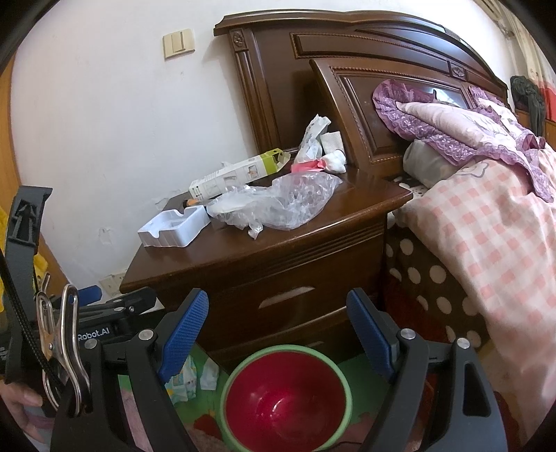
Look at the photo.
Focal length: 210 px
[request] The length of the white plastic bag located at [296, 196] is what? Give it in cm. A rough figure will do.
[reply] Probably 16 cm.
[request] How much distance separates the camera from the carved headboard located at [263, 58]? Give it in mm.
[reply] I'd estimate 430 mm.
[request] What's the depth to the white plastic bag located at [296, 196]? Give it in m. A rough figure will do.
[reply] The camera is 0.26 m from the white plastic bag located at [296, 196].
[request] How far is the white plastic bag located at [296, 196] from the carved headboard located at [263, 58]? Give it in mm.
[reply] Roughly 457 mm in a straight line.
